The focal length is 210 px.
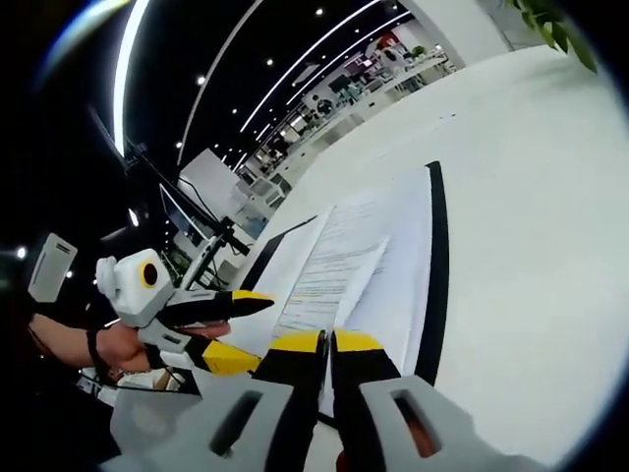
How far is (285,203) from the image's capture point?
811 mm

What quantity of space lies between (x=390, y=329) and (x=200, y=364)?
0.160 metres

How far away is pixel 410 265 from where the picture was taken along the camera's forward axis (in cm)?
16.6

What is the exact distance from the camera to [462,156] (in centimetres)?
21.0

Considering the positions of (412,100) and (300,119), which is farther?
(300,119)

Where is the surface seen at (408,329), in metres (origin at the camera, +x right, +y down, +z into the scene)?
(0.059, 0.061, 0.125)

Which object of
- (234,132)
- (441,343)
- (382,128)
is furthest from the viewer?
(234,132)

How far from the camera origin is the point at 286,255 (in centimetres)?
40.5

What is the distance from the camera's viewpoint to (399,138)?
41.2cm

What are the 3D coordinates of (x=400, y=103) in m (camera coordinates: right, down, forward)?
(0.321, -0.567, 0.678)

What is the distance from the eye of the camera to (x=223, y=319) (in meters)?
0.213

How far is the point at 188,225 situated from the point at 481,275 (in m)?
0.715

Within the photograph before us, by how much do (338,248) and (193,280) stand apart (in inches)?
18.59

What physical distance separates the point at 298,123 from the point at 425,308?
5791mm

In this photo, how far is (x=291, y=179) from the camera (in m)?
2.880

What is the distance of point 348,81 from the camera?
4.158 m

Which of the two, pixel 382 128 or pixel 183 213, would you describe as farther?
pixel 382 128

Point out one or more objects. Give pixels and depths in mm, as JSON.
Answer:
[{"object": "top printed page", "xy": [334, 270], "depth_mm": 242}]
